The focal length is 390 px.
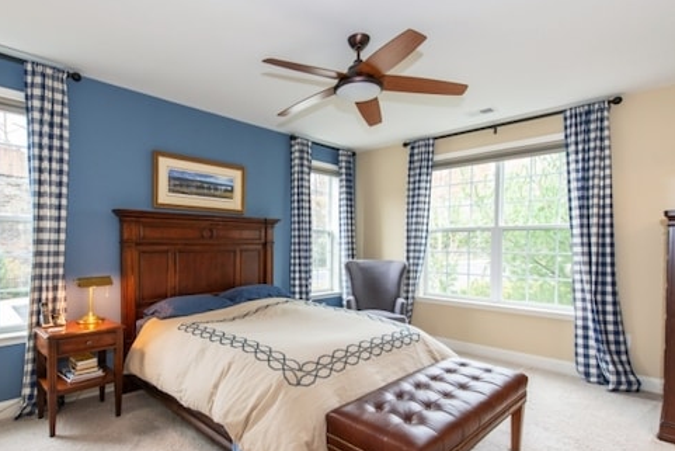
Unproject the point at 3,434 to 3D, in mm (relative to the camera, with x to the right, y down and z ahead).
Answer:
(-2177, 1363, 2297)

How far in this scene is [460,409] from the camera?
1.89 m

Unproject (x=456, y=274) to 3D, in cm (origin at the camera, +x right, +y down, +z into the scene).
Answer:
(140, 60, 482)

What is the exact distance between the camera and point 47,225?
106 inches

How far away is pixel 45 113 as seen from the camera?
274 cm

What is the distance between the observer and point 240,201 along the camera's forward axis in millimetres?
4172

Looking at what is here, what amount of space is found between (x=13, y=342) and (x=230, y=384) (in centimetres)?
183

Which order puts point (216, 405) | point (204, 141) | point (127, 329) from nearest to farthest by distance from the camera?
point (216, 405)
point (127, 329)
point (204, 141)

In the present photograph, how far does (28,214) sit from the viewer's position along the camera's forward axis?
2.76 meters

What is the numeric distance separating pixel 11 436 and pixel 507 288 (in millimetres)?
4539

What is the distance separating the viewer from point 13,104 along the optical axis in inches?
105

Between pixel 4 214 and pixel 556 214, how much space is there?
16.0 feet

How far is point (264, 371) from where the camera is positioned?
2.01 meters

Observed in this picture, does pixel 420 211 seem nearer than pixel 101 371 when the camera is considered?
No

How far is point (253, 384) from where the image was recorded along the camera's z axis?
198cm

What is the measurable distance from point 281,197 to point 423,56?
2328mm

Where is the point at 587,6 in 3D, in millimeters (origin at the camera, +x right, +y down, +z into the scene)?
(1345, -1183, 2373)

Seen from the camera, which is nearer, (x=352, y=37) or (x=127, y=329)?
(x=352, y=37)

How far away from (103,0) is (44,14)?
1.44 feet

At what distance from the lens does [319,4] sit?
2.23 m

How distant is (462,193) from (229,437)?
372cm

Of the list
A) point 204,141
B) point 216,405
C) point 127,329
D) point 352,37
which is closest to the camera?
point 216,405

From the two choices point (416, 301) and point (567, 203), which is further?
point (416, 301)
